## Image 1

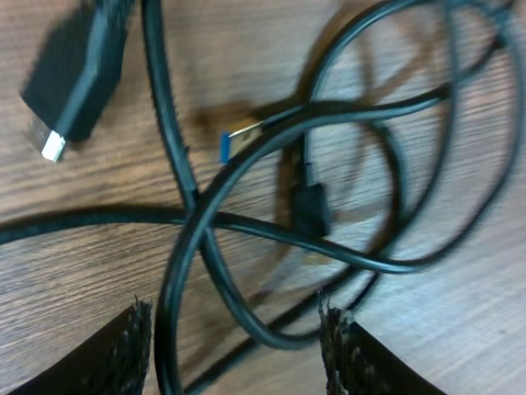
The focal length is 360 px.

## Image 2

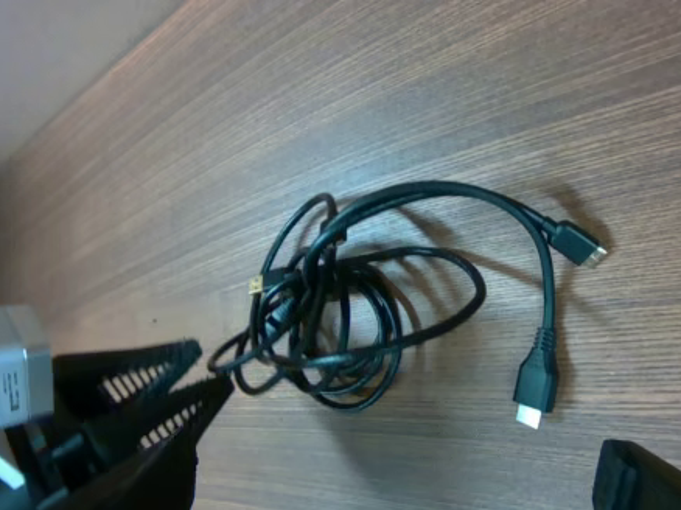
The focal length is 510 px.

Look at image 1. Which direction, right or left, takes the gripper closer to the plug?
Left
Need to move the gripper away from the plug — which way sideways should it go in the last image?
Left
